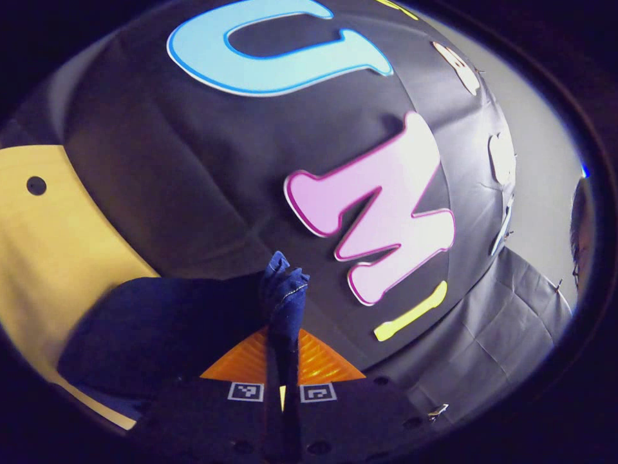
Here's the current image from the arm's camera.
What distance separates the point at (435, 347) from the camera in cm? 62.6 cm
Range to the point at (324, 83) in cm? 23.6 cm
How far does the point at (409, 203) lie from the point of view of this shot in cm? 36.2 cm
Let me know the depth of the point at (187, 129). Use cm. 21.0 cm
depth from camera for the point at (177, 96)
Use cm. 18.1 cm
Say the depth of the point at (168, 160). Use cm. 21.9 cm
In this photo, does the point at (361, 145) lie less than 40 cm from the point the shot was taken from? yes
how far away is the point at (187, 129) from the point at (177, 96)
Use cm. 6.5 cm
